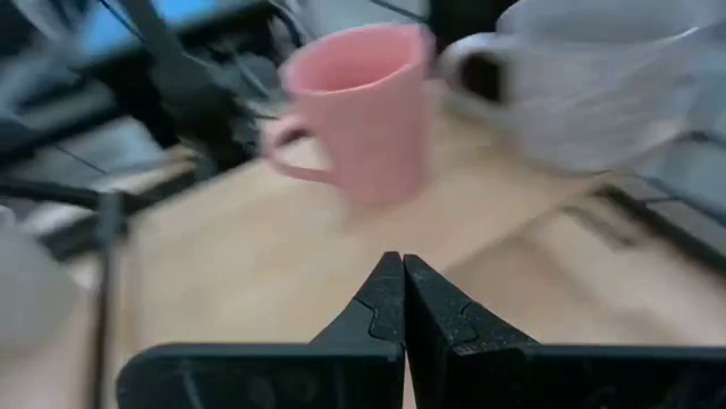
pixel [450, 145] range from camera	301 mm.
pixel [494, 211] vs pixel [618, 265] nearer camera	Pixel [494, 211].
range to pixel [518, 31]	237 mm.
distance camera to pixel [634, 316]	323 mm.
3D dist pixel [253, 110] to pixel [634, 316]	602 mm.
